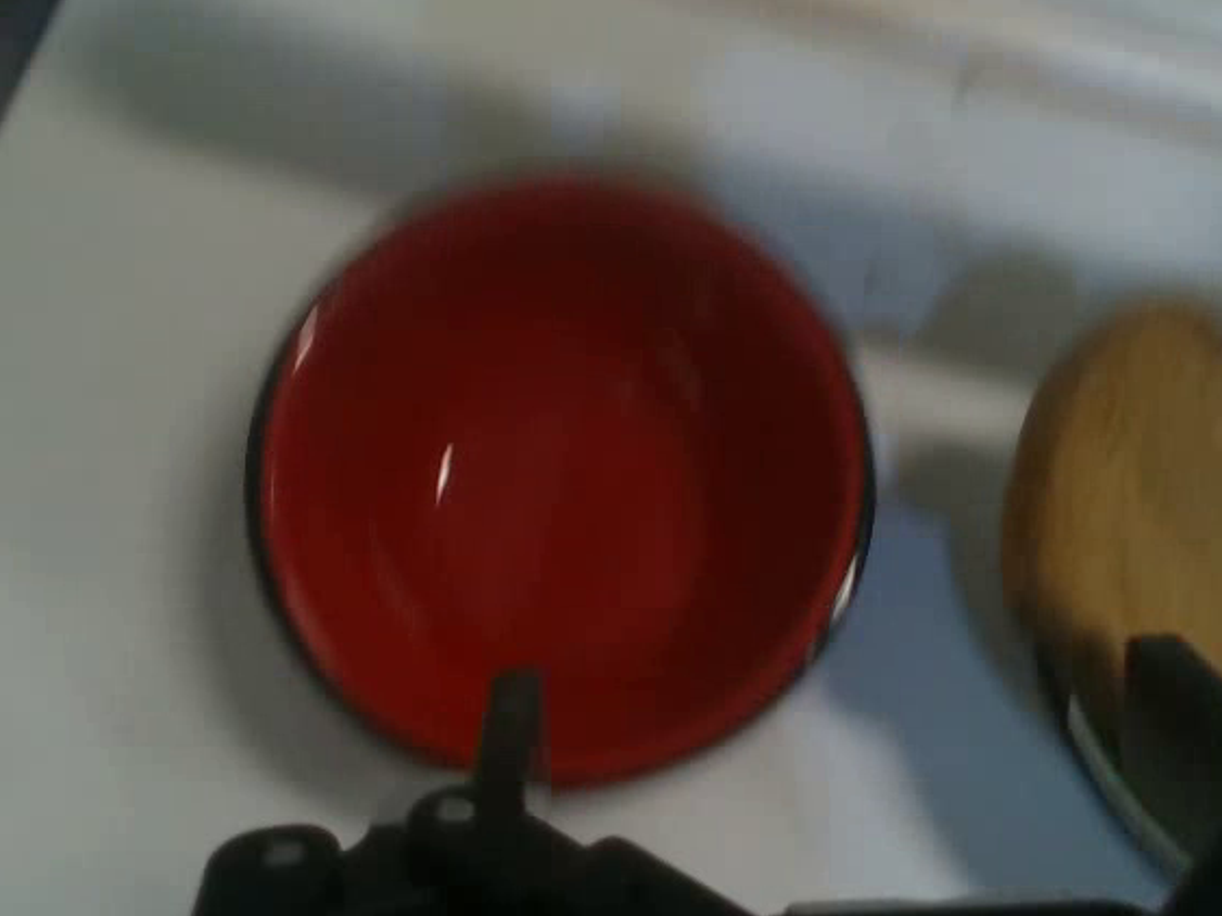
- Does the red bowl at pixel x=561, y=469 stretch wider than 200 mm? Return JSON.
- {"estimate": false}
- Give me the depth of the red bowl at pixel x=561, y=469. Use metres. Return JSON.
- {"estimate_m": 0.376}
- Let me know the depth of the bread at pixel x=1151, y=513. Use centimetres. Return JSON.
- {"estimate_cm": 30.8}
